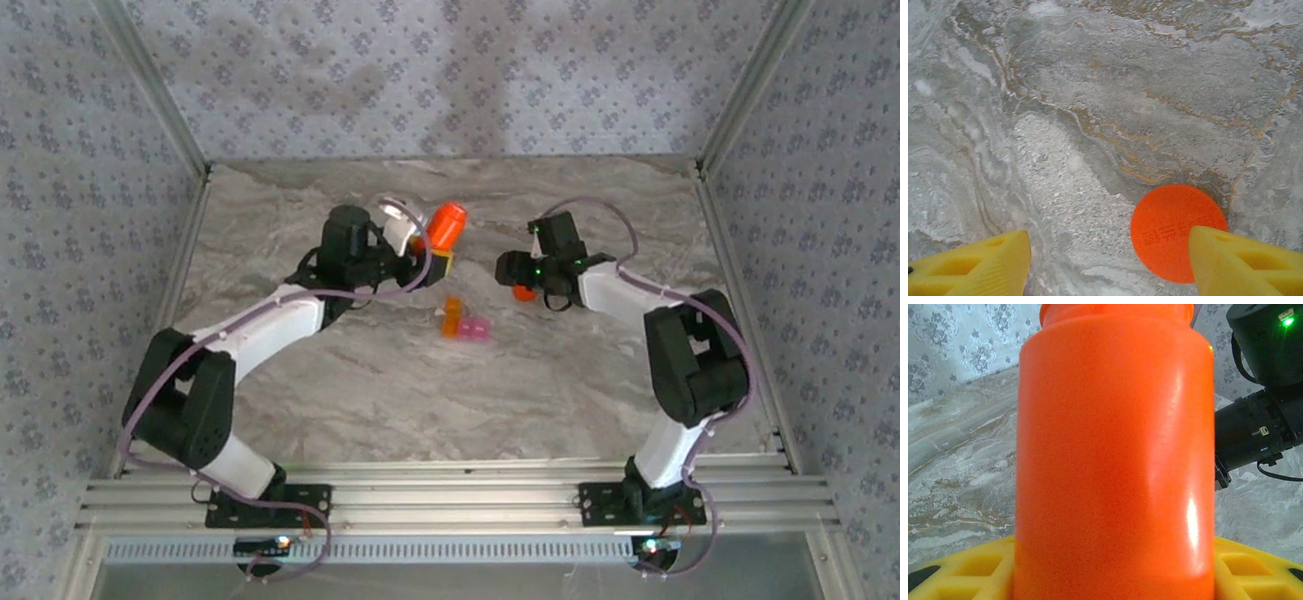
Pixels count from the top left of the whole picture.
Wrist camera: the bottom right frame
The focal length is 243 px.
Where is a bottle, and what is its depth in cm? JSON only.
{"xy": [1114, 452], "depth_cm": 5.1}
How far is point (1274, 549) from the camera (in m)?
0.329
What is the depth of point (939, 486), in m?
0.302
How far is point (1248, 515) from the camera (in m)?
0.361
